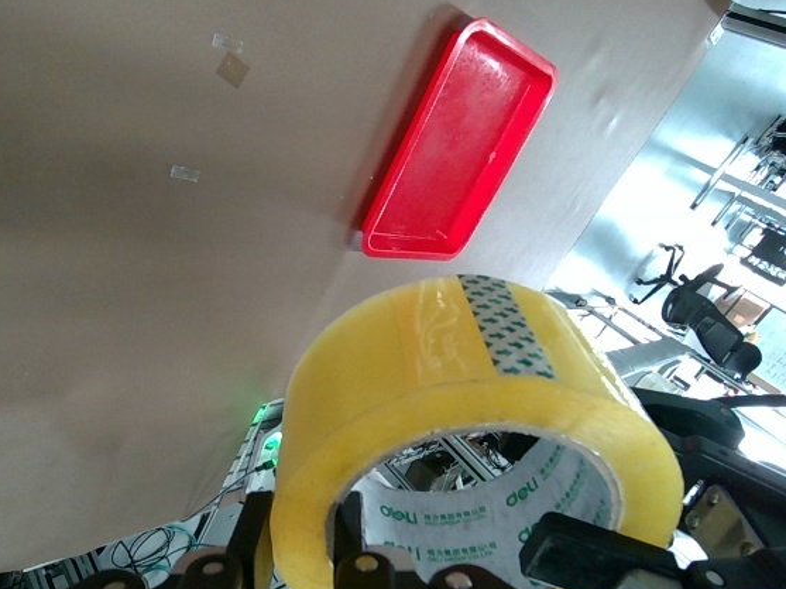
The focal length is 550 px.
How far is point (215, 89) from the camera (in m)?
0.532
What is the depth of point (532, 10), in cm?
75.1
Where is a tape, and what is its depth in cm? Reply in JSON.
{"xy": [452, 355], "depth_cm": 12.6}
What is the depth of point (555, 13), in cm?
78.7
